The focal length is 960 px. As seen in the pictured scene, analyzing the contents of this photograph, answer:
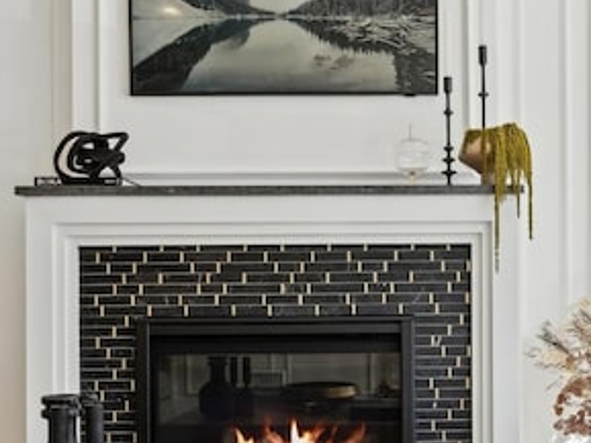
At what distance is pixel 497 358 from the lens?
10.0 ft

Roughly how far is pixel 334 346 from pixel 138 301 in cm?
67

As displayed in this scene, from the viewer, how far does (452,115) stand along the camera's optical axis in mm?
3457

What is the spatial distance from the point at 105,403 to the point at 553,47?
2047 millimetres

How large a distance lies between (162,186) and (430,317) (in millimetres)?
990

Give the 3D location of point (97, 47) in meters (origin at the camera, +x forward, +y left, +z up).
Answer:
(3.64, 0.71, 0.62)

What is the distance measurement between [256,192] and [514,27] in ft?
3.89

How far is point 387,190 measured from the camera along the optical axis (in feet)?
10.3

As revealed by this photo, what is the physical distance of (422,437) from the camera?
3.11m

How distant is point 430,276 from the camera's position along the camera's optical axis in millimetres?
3160

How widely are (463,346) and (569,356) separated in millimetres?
407

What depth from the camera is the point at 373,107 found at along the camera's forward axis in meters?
3.52

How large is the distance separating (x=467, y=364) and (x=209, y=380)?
2.87 ft

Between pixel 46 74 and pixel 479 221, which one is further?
pixel 46 74

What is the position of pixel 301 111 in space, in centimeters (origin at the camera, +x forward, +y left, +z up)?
(355, -3, 40)

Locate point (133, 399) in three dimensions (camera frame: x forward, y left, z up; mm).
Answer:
(3229, 532, -593)

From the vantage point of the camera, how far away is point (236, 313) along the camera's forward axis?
3.23m

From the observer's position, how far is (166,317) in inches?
128

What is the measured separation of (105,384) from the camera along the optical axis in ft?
10.7
